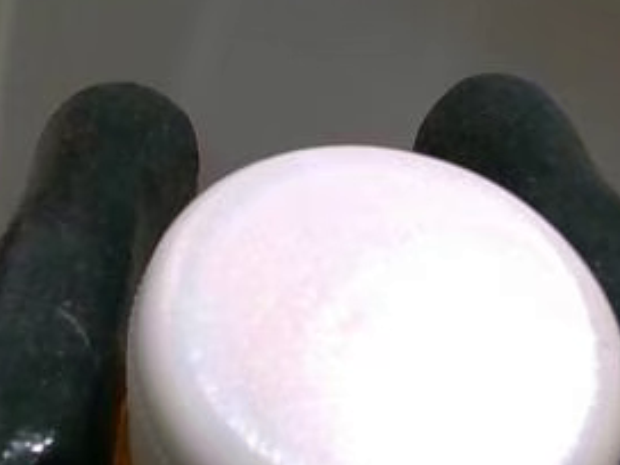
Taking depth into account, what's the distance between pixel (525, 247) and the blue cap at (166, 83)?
No blue cap in view, so I can't say.
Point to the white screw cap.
(379, 365)
